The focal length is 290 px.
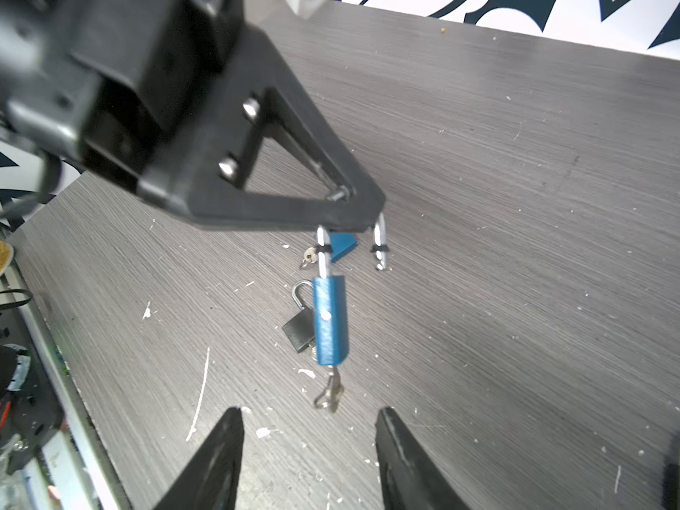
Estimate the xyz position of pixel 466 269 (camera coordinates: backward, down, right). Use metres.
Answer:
(-0.293, 0.014, 0.120)

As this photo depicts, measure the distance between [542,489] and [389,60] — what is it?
0.518 metres

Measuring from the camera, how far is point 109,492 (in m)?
0.235

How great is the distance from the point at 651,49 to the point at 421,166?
1.093 ft

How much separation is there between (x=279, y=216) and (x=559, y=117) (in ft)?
1.329

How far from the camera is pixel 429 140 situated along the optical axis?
0.379 meters

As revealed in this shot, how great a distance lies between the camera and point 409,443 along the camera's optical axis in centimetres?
7.9

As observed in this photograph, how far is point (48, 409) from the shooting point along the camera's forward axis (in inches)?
10.45

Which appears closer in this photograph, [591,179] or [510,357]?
[510,357]

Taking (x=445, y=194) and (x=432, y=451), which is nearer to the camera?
(x=432, y=451)

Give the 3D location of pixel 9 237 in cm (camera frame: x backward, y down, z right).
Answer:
(-41.0, -2.8, -53.7)

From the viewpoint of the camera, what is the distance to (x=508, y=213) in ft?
1.039

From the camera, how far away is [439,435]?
0.233 metres

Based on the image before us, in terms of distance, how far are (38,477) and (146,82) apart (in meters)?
0.388

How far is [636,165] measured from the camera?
0.325 meters

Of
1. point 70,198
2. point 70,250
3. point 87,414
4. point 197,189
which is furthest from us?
point 70,198

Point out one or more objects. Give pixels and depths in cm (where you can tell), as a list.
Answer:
- key (329,395)
- blue padlock (330,320): 11.7 cm

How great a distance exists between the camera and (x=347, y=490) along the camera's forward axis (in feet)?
0.730
